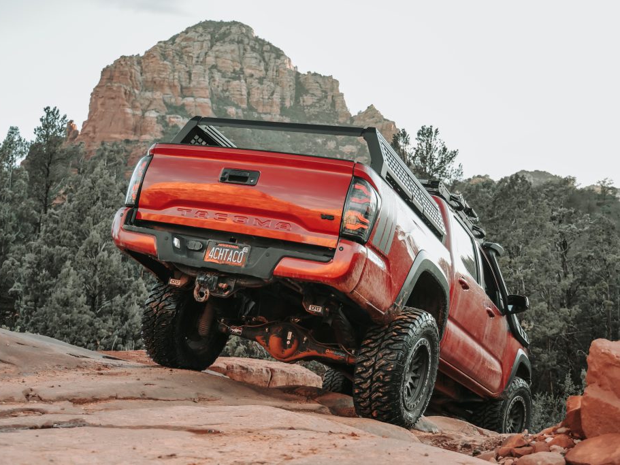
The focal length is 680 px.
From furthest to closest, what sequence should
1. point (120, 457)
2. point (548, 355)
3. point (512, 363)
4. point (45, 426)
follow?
point (548, 355) > point (512, 363) > point (45, 426) > point (120, 457)

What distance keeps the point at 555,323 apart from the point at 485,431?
1588 cm

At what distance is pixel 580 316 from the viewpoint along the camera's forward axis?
22.3m

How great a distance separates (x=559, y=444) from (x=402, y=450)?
3.95 ft

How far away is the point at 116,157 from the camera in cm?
4357

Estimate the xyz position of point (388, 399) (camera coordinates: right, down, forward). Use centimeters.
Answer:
(48, 102, 412)

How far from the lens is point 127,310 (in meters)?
15.3

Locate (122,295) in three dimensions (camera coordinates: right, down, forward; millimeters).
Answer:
(-4629, 1543, 16691)

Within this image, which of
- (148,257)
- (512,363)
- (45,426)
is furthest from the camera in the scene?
(512,363)

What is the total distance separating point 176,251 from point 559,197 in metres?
40.6

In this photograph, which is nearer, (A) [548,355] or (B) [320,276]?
(B) [320,276]

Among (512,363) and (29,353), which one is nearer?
(29,353)

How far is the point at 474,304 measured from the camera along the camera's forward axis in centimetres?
578

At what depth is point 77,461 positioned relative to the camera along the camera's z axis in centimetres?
232

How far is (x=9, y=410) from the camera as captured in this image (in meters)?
3.32

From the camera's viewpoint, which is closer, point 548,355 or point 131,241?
point 131,241

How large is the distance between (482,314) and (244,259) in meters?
2.85

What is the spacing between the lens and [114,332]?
1440 cm

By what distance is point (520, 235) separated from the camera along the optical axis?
2771 centimetres

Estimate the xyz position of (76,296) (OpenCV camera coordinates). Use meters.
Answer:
(-5.03, 1.38, 14.62)

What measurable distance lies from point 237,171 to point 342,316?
113cm

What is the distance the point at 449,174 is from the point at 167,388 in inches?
1013

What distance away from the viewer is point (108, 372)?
5.09 m
